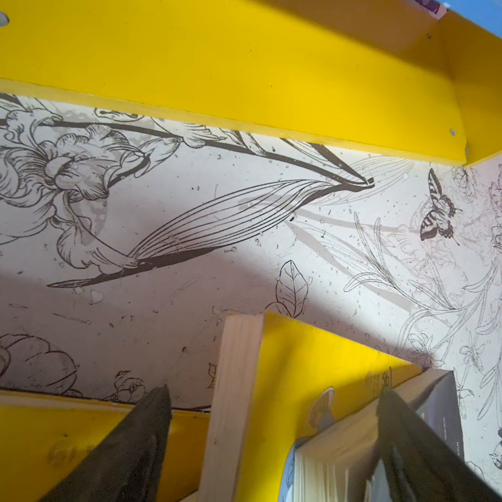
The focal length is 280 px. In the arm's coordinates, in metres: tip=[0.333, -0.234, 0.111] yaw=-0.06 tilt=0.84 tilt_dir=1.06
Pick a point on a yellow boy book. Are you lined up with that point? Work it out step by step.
Yellow boy book: at (287, 403)
Spot straight below the gripper: (200, 371)
Gap right in the image ≈ 0.013 m
Gap up in the image ≈ -0.002 m
Image right, in the arm's axes = (cos(yaw), sin(yaw)) = (cos(-0.06), sin(-0.06)) = (0.998, -0.060)
Image up, in the arm's axes = (-sin(yaw), cos(yaw)) = (0.060, 0.998)
Move = gap right × image right + gap up × image up = 0.013 × (0.998, -0.060) + (-0.002) × (0.060, 0.998) = (0.013, -0.003) m
New position = tip + move = (0.333, -0.234) + (0.013, -0.003) = (0.346, -0.237) m
Distance to move = √(0.013² + (-0.003)²) = 0.013 m
Lined up (within 0.02 m)? 0.013 < 0.02, so yes
